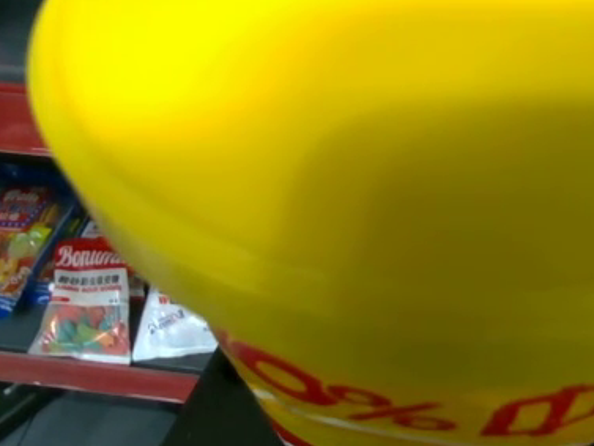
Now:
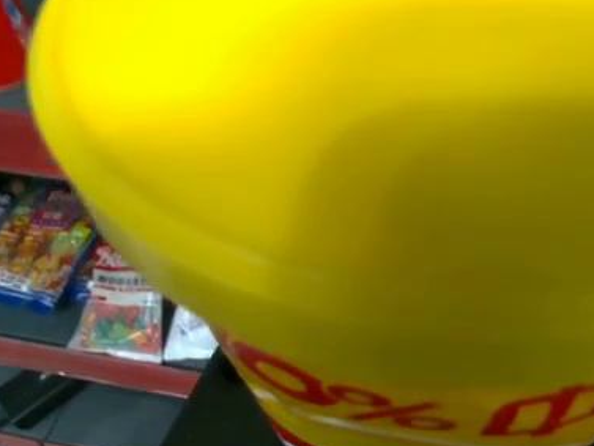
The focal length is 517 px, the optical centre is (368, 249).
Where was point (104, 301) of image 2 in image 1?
[67, 303]
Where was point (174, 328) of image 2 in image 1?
[142, 327]
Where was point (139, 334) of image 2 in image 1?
[105, 335]
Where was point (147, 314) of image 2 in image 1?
[113, 314]
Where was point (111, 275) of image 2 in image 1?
[73, 275]
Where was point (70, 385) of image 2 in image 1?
[36, 397]
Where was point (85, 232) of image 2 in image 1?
[45, 232]
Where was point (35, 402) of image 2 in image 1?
[0, 418]
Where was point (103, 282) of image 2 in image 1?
[64, 283]
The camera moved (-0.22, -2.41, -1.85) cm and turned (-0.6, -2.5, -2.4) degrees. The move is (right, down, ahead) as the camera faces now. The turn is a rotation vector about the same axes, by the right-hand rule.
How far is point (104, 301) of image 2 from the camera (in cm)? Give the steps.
In image 1: (67, 303)
Lens distortion: small
Without the rotation = (67, 303) rotated by (0.6, 2.5, 2.4) degrees = (95, 284)
Shift in y = 284 - 301 = -17 px
Pixels from centre = 284 - 249 = 35 px
Depth = (focal length * move down - pixels from centre * move ahead) / shift = (517 * (-2.41) - 35 * (-1.85)) / (-17) = (-1245.97 - (-64.75)) / (-17) = -1181.22 / (-17) = 69.5 cm
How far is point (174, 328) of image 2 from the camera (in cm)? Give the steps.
In image 1: (142, 327)
Lens distortion: small
Without the rotation = (142, 327) rotated by (0.6, 2.5, 2.4) degrees = (166, 311)
Shift in y = 311 - 328 = -17 px
Pixels from centre = 311 - 249 = 62 px
Depth = (focal length * move down - pixels from centre * move ahead) / shift = (517 * (-2.41) - 62 * (-1.85)) / (-17) = (-1245.97 - (-114.7)) / (-17) = -1131.27 / (-17) = 66.5 cm
